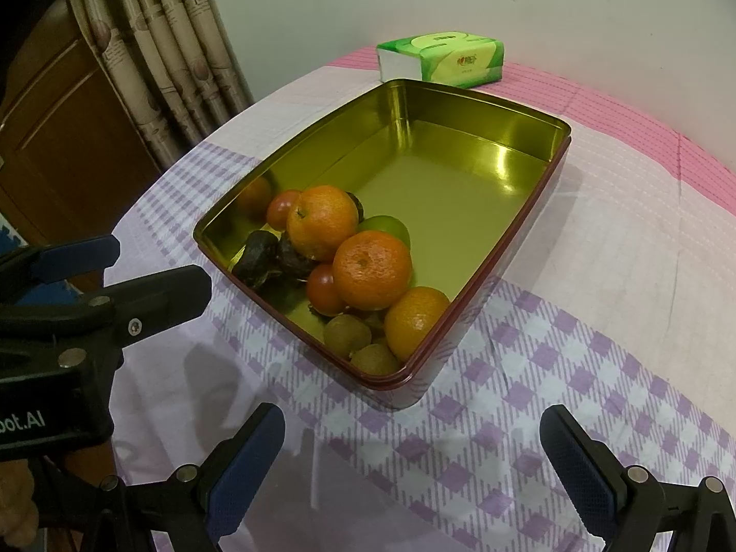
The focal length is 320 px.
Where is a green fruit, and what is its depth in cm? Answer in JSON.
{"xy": [348, 335], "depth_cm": 15.8}
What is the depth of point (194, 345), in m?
0.19
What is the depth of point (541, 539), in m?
0.12
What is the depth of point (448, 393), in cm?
16.0
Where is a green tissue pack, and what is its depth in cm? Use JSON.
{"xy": [451, 58], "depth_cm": 27.0}
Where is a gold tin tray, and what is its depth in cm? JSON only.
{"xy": [465, 165], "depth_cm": 23.9}
